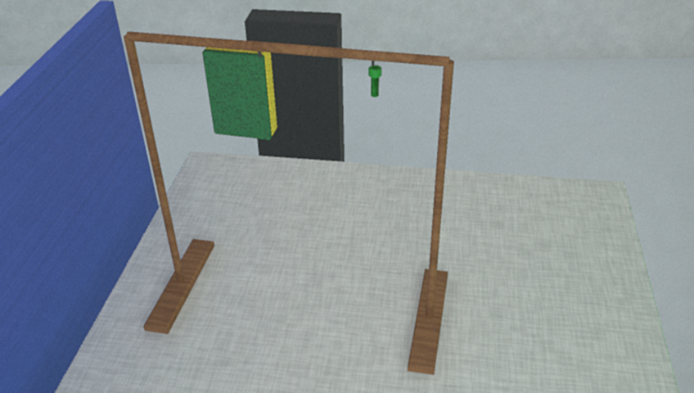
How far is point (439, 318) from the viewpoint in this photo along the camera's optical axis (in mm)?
856

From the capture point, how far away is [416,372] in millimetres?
807

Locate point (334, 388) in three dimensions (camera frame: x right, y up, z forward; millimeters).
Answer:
(-14, -210, 794)

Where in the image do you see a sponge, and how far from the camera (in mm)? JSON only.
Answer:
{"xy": [241, 92], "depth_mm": 726}

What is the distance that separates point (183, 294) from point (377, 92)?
0.380 metres

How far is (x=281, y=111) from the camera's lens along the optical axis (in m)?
2.088

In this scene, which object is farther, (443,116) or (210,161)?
(210,161)

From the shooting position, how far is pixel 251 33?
76.80 inches

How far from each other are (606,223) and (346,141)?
1.699 metres

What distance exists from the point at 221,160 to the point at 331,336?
0.406 metres

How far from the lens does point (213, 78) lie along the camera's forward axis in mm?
722

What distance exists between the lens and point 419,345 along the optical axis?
82.5cm

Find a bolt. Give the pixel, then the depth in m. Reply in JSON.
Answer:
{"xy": [375, 75], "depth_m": 0.672}

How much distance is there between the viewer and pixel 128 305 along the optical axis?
0.897 metres

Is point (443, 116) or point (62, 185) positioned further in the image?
point (62, 185)

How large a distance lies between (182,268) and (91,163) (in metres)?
0.228

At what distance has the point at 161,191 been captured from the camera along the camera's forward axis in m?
0.824

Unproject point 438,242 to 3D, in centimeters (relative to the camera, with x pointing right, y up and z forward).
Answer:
(9.9, -5.0, 78.8)

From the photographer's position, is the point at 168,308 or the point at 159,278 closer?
the point at 168,308
